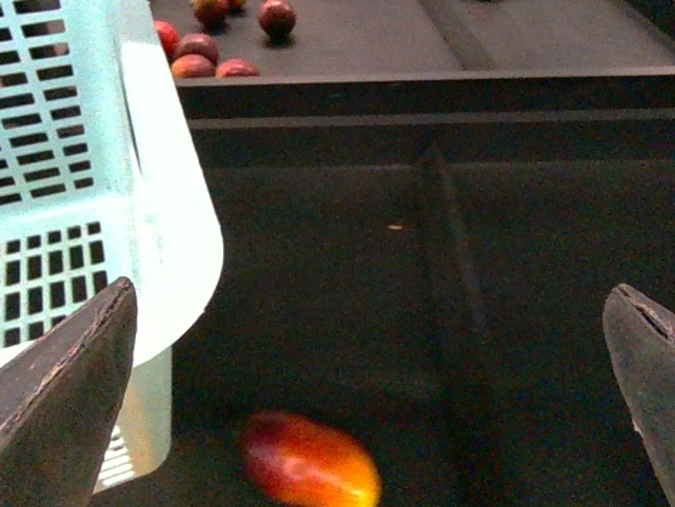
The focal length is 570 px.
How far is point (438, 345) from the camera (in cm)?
54.8
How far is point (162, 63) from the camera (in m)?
0.25
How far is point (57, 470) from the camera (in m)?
0.08
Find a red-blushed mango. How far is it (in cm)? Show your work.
Position in the image: (311, 463)
Endpoints: (240, 443), (380, 487)
Apparent size = √((380 − 240)² + (487 − 443)²) = 147 px
Physical size ≈ 11.2 cm
Distance from the camera = focal length × physical size / apparent size = 570 × 11.2 / 147 = 43.4 cm
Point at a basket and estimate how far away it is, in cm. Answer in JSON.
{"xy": [39, 184], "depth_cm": 40.8}
